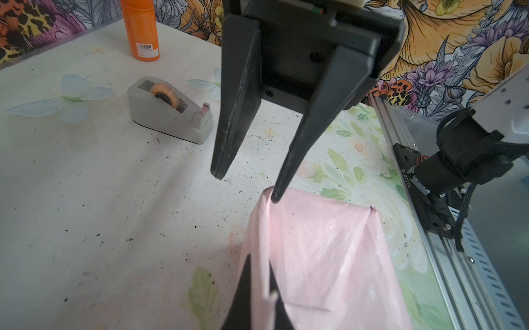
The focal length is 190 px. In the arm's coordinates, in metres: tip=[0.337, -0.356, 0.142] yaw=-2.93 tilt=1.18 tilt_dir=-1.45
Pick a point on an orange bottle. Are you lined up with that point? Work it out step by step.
Orange bottle: at (142, 11)
Where the gripper would land if it went straight down: (227, 297)
Gap right in the picture ≈ -0.196 m
Gap up in the picture ≈ 0.375 m
Picture right, in the arm's axes = (cos(yaw), sin(yaw)) = (cos(-2.93), sin(-2.93)) = (-0.978, -0.210)
Picture up, in the arm's axes = (-sin(yaw), cos(yaw)) = (0.210, -0.978)
Move = gap right × picture right + gap up × picture up = -0.196 × (-0.978, -0.210) + 0.375 × (0.210, -0.978) = (0.270, -0.326) m
New position = tip + move = (0.337, -0.356) + (0.270, -0.326) = (0.607, -0.682) m
Length of the move = √(0.270² + (-0.326)²) = 0.423 m
Lined up (within 0.02 m)? 0.423 ≥ 0.02, so no
